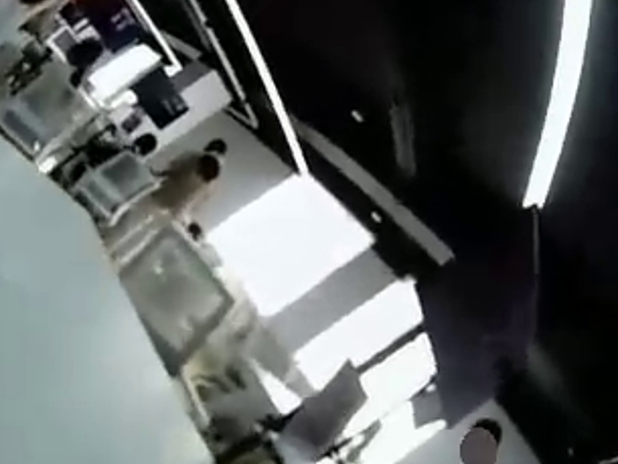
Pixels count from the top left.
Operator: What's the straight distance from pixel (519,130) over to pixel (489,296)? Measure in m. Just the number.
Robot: 2.02
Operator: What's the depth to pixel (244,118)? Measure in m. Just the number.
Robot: 6.41
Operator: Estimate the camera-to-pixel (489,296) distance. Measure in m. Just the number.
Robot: 0.91
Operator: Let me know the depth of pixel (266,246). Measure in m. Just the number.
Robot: 5.24
